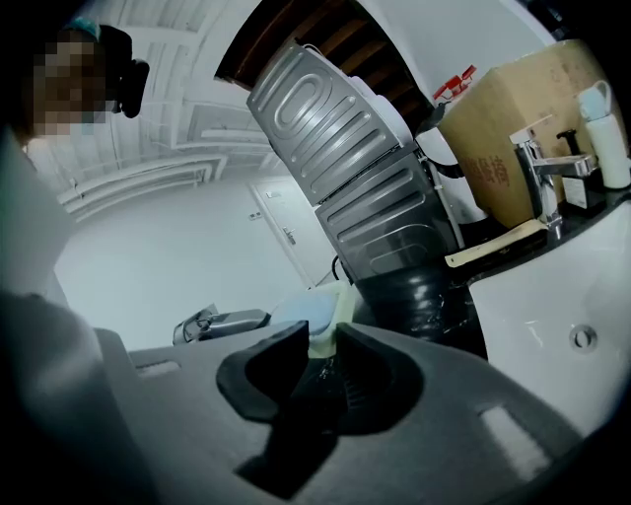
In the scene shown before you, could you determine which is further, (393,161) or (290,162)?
(290,162)

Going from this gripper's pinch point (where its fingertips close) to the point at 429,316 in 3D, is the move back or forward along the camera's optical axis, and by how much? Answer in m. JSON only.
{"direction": "forward", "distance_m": 0.075}

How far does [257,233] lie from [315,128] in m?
1.853

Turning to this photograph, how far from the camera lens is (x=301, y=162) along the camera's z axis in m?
0.661

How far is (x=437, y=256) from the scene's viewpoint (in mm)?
509

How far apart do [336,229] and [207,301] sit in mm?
1643

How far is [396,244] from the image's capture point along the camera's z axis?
0.583 metres

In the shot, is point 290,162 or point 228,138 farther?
point 228,138

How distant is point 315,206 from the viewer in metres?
0.738

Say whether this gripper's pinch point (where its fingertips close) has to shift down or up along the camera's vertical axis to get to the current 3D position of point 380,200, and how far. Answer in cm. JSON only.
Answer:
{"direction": "up", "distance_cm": 24.9}

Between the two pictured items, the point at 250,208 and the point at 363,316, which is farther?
the point at 250,208

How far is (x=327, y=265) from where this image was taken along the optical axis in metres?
2.898

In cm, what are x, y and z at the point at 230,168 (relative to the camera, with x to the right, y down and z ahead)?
(-149.8, -140.2, 214.9)

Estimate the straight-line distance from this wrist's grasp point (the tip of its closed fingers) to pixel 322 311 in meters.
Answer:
0.037

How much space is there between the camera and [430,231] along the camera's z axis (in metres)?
0.489

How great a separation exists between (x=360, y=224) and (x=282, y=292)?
1769 mm

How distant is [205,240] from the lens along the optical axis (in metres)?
1.603

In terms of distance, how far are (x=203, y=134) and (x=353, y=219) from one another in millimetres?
1892

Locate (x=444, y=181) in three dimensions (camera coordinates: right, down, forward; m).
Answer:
(0.922, -0.498, 0.840)

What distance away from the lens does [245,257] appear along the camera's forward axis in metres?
1.899

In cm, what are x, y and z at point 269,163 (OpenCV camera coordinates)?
(-91.7, -165.5, 253.3)

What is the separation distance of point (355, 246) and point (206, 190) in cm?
224.6

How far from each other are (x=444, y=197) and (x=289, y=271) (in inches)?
84.37

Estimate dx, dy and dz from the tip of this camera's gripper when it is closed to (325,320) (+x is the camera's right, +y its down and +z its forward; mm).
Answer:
(14, 12, 23)

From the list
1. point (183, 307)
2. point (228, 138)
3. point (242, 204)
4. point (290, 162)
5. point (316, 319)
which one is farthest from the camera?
point (242, 204)

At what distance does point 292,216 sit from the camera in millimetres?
2728

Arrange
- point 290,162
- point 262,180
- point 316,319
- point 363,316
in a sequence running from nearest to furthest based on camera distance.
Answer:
1. point 316,319
2. point 363,316
3. point 290,162
4. point 262,180
